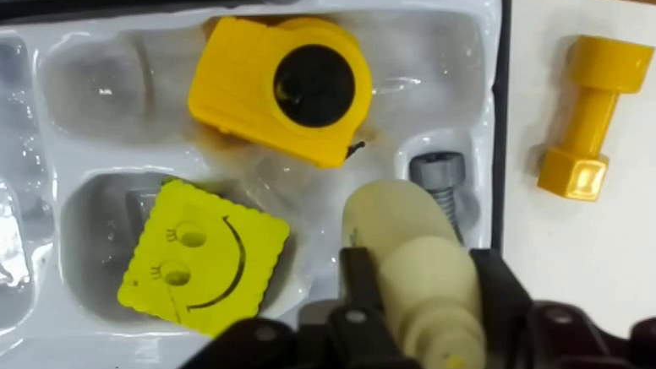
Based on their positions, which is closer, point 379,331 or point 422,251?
point 379,331

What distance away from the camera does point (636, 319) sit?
12.58 inches

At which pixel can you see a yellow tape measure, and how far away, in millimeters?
[269, 77], 223 millimeters

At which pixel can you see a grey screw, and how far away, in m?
(437, 170), 0.230 m

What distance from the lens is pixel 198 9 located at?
0.214 meters

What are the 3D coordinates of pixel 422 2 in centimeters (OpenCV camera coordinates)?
(3.1, -6.0, 21.0)

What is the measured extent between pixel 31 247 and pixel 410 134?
0.488 feet

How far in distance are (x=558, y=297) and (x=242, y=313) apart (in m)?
0.173

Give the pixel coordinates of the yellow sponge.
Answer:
(210, 255)

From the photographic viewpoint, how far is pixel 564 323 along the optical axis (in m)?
0.125

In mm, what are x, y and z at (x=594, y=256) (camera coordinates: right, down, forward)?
(131, 36, 307)

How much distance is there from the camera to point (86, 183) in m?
0.221

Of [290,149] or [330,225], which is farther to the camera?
[330,225]

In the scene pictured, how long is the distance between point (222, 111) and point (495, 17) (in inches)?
3.90

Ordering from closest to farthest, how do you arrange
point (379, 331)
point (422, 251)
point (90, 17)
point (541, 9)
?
point (379, 331) → point (422, 251) → point (90, 17) → point (541, 9)

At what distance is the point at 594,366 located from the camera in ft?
0.336

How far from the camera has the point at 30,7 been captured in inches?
8.20

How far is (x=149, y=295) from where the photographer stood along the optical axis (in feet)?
0.722

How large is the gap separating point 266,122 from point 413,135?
0.180 ft

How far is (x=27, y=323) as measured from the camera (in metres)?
0.237
